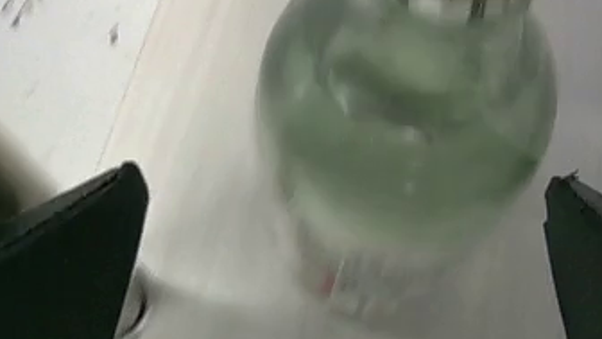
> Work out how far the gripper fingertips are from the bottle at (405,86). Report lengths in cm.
about 4.0 cm
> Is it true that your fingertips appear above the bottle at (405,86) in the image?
no
